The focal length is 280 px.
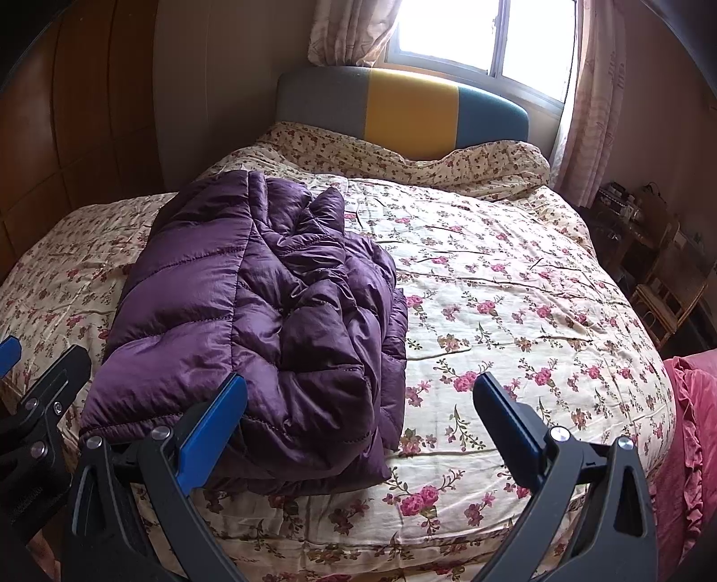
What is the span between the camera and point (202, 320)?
0.489 ft

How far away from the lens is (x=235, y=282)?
178mm

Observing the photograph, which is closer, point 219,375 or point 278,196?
point 219,375

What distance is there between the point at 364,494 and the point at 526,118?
1470 millimetres

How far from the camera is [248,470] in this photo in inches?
4.49

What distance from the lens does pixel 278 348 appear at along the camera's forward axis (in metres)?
0.157

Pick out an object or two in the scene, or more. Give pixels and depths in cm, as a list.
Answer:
- jacket [251,314]: 16.5 cm
- headboard [403,112]: 91.0 cm

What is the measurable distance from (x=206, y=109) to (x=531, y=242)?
1.690 metres

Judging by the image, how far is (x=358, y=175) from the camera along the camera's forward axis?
3.345 feet

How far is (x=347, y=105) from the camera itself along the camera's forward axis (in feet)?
2.968

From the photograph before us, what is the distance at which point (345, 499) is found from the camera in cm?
15.7

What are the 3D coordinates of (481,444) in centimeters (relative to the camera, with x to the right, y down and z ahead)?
(10.6, 12.3, 19.3)

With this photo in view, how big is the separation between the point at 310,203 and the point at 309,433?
0.700 ft

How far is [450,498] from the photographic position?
158 millimetres

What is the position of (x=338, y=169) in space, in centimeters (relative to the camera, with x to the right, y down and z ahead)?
(-7.3, -52.2, 101.1)

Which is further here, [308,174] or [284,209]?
[308,174]

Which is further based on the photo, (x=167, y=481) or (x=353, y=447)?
(x=353, y=447)

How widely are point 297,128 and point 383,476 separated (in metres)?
1.153
